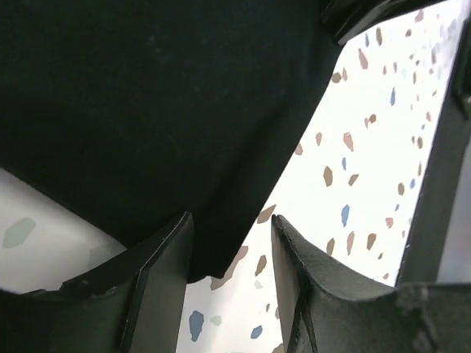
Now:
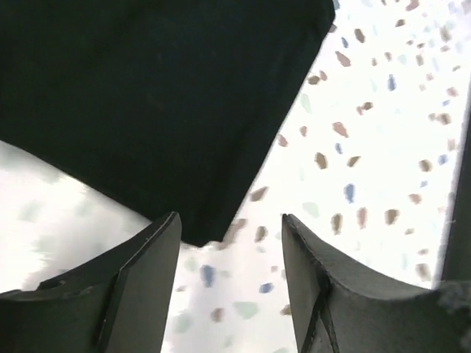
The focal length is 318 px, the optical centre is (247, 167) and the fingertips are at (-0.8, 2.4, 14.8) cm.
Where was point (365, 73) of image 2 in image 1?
[376, 81]
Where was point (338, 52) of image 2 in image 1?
[360, 50]
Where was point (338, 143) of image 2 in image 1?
[345, 157]
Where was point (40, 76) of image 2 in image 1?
out of view
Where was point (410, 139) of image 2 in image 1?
[395, 160]
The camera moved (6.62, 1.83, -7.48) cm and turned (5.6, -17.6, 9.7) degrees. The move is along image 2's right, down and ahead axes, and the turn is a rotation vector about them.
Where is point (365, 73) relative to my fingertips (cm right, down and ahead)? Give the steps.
In image 1: (376, 81)
Lens distortion: small
Corrected for the turn = (376, 81) rotated by (-5.6, 17.6, -9.7) degrees = (486, 68)
Parallax in x = 486 - 365 = 121 px
Pixels from centre = 486 - 247 = 239 px
Depth = (focal length · move right - pixels from centre · move ahead) / parallax = (318 · 6.62 - 239 · (-7.48)) / 121 = (2105.16 - (-1787.72)) / 121 = 3892.88 / 121 = 32.2 cm
Right of the camera = (x - centre x) · depth / focal length = (365 - 247) · 32.2 / 318 = 11.9 cm
Down from the camera = (y - centre y) · depth / focal length = (73 - 167) · 32.2 / 318 = -9.5 cm
Offset = (right, down, depth) - fingertips = (11.9, -9.5, 32.2) - (-0.8, 2.4, 14.8) = (12.7, -11.9, 17.4) cm
Would the fingertips close on that exact spot? no
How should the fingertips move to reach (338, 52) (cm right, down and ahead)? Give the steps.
In image 1: (360, 50)
Lens distortion: small
Corrected for the turn = (360, 50) rotated by (-5.6, 17.6, -9.7) degrees = (457, 40)
Parallax in x = 457 - 338 = 119 px
Pixels from centre = 457 - 247 = 210 px
Depth = (focal length · move right - pixels from centre · move ahead) / parallax = (318 · 6.62 - 210 · (-7.48)) / 119 = (2105.16 - (-1570.8)) / 119 = 3675.96 / 119 = 30.9 cm
Right of the camera = (x - centre x) · depth / focal length = (338 - 247) · 30.9 / 318 = 8.8 cm
Down from the camera = (y - centre y) · depth / focal length = (52 - 167) · 30.9 / 318 = -11.2 cm
Offset = (right, down, depth) - fingertips = (8.8, -11.2, 30.9) - (-0.8, 2.4, 14.8) = (9.6, -13.6, 16.1) cm
Would the fingertips close on that exact spot? no
